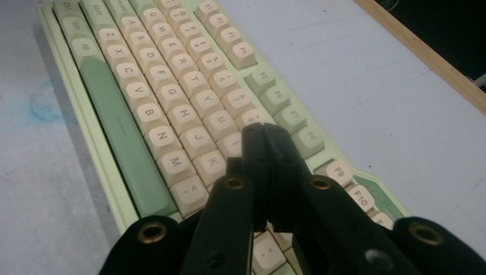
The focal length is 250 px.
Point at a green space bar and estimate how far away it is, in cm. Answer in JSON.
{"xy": [146, 185], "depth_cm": 13.2}
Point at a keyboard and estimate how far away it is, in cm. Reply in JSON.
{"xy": [172, 83], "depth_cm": 17.2}
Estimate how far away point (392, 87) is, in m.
0.280
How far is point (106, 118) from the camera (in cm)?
14.6
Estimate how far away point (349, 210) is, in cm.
6.3
